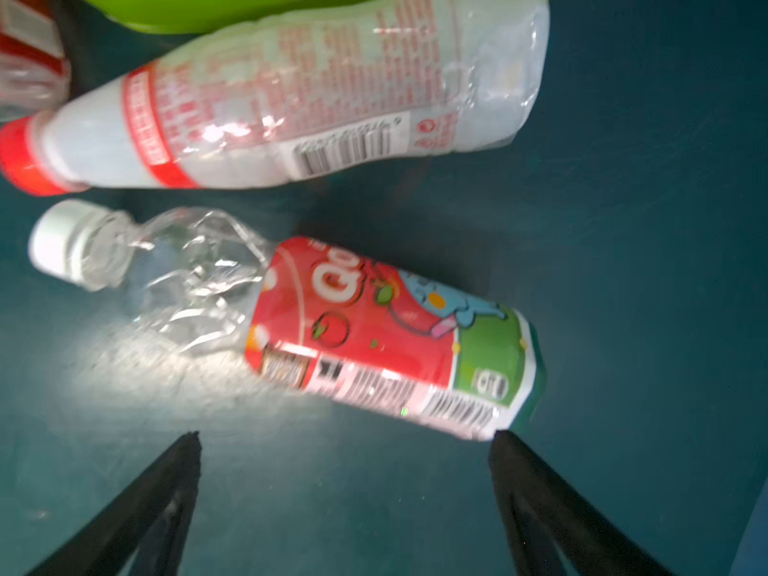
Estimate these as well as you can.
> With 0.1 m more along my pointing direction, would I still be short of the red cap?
No
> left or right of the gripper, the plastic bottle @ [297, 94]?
left
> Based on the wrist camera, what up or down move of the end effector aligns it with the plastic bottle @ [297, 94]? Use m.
up 0.087
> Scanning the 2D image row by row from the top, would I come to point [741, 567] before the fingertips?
No
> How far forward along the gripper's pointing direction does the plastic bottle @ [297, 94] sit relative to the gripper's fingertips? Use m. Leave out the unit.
0.053
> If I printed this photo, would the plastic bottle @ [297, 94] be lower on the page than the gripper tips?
No
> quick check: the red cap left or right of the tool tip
left
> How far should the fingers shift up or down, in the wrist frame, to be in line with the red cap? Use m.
up 0.066
